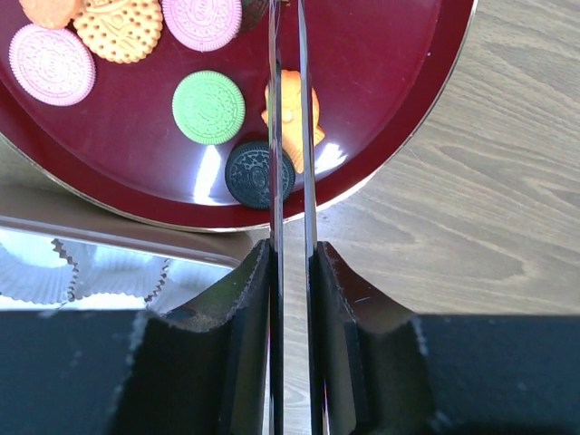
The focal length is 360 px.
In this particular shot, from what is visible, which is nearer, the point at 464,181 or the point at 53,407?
the point at 53,407

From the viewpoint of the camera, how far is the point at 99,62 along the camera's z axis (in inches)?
8.13

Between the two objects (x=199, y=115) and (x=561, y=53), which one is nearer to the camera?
(x=199, y=115)

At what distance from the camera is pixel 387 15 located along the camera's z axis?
21.9cm

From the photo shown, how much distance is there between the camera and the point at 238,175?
8.83 inches

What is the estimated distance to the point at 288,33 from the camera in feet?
0.703

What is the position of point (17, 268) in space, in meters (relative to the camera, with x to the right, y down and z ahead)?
(-0.183, 0.032, 0.232)

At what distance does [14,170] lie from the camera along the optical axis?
224 millimetres

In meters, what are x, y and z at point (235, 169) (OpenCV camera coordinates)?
(-0.037, -0.031, 0.223)

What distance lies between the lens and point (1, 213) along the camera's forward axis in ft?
0.605

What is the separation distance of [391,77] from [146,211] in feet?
0.589

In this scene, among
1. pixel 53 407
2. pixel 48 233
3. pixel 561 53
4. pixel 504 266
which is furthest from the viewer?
pixel 504 266

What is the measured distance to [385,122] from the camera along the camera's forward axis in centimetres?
23.8

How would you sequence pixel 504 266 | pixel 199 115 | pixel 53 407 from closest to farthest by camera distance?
pixel 53 407
pixel 199 115
pixel 504 266

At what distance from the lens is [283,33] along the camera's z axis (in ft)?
0.702

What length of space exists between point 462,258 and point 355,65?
17.1 cm

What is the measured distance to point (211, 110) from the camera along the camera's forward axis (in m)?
0.216

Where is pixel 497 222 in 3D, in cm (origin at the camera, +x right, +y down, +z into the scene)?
(15.9, 0.2, 27.6)

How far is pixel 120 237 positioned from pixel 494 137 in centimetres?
25.6

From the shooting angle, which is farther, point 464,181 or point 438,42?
point 464,181

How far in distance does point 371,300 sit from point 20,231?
0.187 metres

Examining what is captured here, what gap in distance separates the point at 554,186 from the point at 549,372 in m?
0.298

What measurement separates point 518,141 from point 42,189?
333mm
